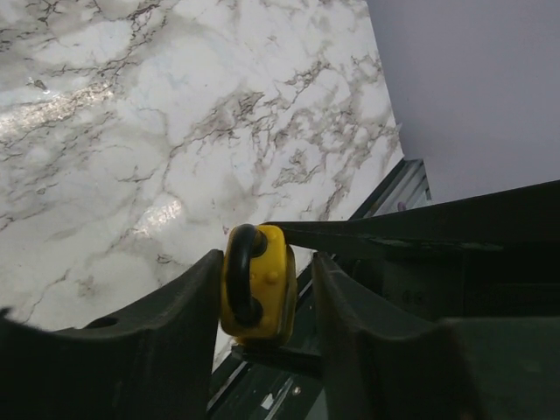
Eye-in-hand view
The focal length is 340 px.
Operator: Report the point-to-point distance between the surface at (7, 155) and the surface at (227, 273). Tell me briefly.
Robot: Straight line: 18.8 centimetres.
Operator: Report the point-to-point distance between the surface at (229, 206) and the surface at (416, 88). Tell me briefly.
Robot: Straight line: 44.2 centimetres.
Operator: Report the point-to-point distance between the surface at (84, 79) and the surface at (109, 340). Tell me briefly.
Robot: Straight line: 25.0 centimetres.
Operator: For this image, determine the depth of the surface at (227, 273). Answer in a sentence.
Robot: The camera is 11.8 centimetres from the surface at (227, 273).
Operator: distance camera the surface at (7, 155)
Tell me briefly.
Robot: Maybe 21.1 centimetres.
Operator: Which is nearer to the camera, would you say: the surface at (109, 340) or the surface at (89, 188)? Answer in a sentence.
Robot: The surface at (109, 340) sits closer.
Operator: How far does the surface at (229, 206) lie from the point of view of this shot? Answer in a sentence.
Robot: That's 34.0 centimetres.
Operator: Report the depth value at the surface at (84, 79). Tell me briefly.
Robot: Depth: 24.2 centimetres.
